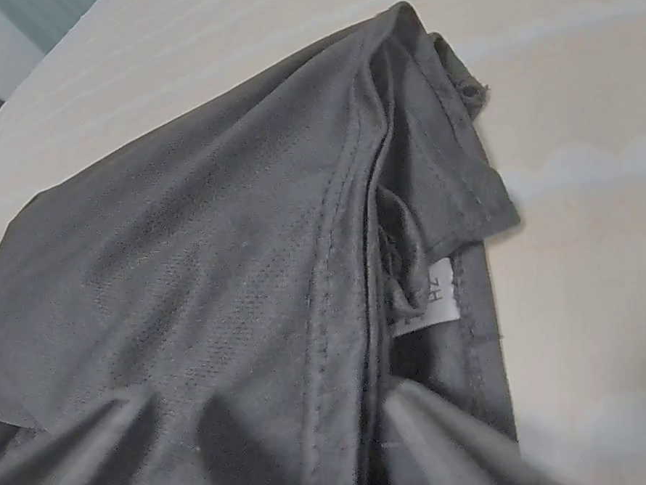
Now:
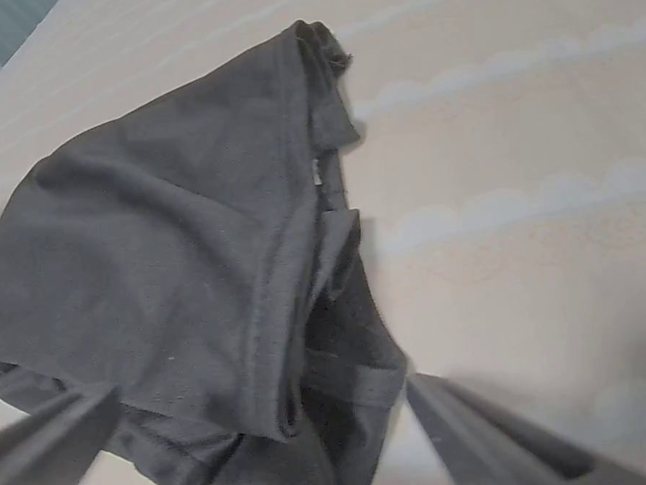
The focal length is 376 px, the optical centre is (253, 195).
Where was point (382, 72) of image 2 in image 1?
[544, 122]
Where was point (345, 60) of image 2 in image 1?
[481, 95]
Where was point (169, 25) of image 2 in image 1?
[217, 22]
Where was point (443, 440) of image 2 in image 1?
on the gripper
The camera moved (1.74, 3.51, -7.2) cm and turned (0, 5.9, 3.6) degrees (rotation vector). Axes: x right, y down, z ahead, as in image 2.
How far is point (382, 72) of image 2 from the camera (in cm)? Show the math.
In image 1: (544, 122)
Lens distortion: too large to triangulate
Estimated depth ≈ 19.2 cm
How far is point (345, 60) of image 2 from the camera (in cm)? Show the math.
In image 1: (481, 95)
Lens distortion: too large to triangulate
Estimated depth ≈ 20.9 cm
